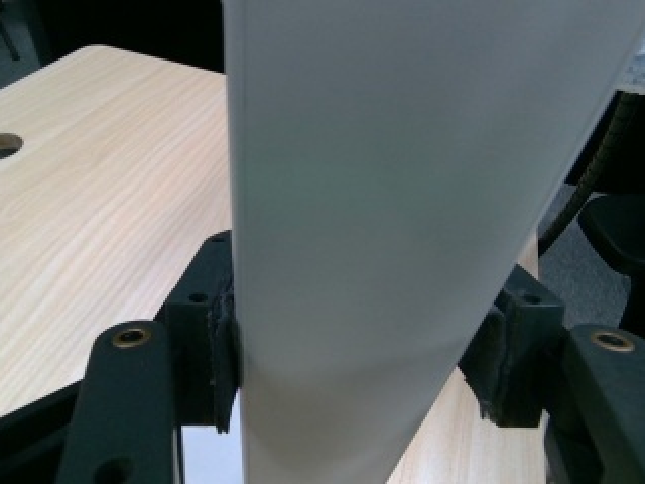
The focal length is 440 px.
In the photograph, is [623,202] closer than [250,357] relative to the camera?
No

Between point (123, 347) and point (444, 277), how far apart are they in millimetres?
50

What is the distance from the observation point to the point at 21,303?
296 mm

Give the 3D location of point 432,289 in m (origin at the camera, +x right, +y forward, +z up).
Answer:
(0.017, 0.068, -0.007)

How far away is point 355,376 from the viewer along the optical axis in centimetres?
8.2

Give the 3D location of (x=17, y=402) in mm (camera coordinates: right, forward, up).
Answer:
(-180, 250, -94)

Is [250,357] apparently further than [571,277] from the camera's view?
No

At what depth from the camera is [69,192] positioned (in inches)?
14.93

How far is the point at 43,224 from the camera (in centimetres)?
35.0

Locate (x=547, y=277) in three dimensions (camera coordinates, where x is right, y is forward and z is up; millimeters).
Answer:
(609, 1204, -96)

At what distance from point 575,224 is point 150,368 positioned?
1.531 meters

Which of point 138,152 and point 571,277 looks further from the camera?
point 571,277

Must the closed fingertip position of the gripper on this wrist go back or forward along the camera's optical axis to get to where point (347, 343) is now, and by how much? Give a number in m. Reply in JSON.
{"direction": "back", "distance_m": 0.037}

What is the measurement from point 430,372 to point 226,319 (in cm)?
4.0

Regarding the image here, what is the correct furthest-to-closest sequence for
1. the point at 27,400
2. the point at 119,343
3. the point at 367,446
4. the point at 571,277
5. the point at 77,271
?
the point at 571,277 → the point at 77,271 → the point at 27,400 → the point at 367,446 → the point at 119,343

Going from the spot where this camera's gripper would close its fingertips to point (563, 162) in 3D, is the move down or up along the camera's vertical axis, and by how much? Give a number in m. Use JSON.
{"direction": "up", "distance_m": 0.017}

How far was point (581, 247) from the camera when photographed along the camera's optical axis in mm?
1295

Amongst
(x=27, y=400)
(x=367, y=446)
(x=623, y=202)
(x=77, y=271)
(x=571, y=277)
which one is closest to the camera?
(x=367, y=446)

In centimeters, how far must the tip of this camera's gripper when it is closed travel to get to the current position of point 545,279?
123.7

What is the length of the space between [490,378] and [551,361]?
0.012 meters

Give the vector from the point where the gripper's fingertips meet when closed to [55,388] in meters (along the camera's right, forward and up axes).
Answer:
(-0.168, 0.145, -0.081)

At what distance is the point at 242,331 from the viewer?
0.078 m

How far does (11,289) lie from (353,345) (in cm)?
32.3

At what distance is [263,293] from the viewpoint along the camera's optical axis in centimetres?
7.0

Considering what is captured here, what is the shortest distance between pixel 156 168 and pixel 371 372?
386mm

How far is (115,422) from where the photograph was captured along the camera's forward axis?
53 mm

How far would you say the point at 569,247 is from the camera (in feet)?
4.239
